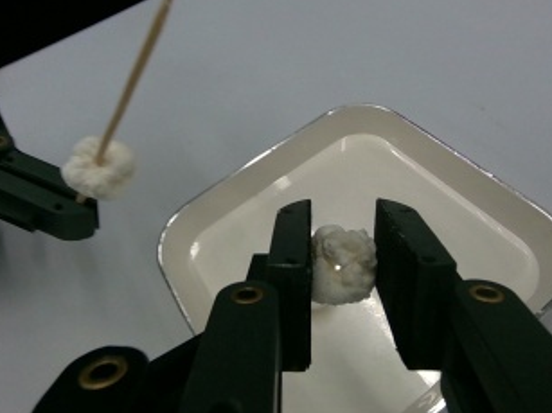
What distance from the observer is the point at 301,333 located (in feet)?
0.249

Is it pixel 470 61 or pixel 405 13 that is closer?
pixel 470 61

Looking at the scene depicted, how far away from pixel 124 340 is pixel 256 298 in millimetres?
157

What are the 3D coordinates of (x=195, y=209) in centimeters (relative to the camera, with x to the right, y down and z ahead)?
(-4.4, 0.1, 21.9)

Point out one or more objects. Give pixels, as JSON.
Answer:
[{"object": "tray", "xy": [506, 184]}]

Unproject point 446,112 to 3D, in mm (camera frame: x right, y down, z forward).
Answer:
(105, -58, 232)

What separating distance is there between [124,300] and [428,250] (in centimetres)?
18.3

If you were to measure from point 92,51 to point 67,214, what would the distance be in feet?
1.056

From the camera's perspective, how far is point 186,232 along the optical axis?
0.718ft

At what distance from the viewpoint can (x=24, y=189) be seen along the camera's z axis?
0.522ft

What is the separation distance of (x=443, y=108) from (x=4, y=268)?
0.944 feet

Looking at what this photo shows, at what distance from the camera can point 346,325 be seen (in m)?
0.169

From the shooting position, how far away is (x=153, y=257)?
227 millimetres

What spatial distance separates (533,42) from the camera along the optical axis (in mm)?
249

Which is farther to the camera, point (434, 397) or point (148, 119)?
point (148, 119)

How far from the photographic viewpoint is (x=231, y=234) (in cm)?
21.9

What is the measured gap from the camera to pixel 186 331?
192mm

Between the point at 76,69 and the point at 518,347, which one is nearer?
the point at 518,347
